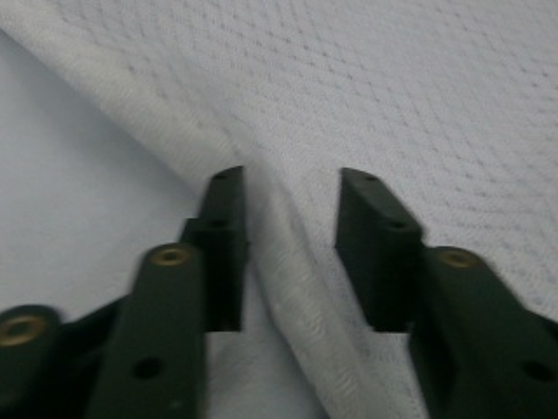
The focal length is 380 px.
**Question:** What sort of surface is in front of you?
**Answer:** It's a pale, soft-looking fabric, partly covered in a pattern of small dimples.

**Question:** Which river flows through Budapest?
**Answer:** The Danube

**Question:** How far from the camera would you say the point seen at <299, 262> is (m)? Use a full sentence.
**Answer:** From where the picture was taken, the point seen at <299, 262> is about 0.098 metres away.

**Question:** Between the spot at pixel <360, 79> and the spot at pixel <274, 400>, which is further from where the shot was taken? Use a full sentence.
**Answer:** In this photo, of the spot at pixel <274, 400> and the spot at pixel <360, 79>, the more distant one is the spot at pixel <360, 79>.

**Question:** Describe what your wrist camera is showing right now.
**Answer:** My two dark gripper fingers reach in from the bottom of the view, open around a ridge of pale grey-white cloth. The cloth fills the rest of the picture, with a textured pattern of small dimples on the right and a smoother area on the left. No other objects can be seen.

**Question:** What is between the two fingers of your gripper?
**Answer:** A raised fold of pale fabric

